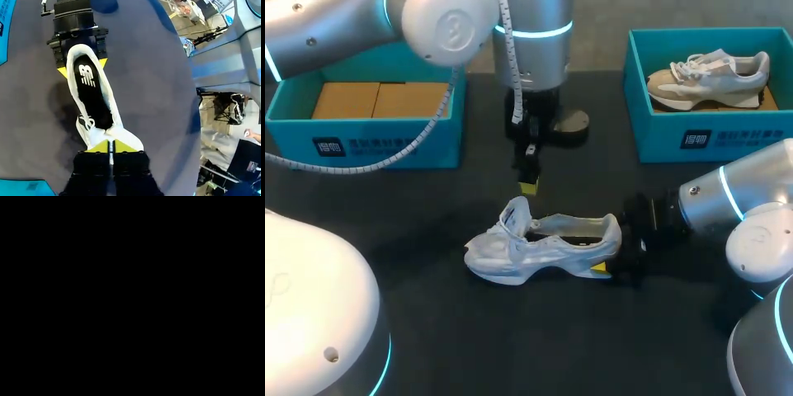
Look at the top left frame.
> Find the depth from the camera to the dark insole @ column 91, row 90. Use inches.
~10.0 in
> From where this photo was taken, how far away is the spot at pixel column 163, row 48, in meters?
~0.378 m
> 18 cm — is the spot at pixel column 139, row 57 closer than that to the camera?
No
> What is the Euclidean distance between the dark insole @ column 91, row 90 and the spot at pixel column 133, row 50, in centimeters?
~18.1 cm
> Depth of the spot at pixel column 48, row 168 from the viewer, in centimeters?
~23.6 cm
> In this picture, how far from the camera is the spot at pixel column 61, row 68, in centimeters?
~22.2 cm
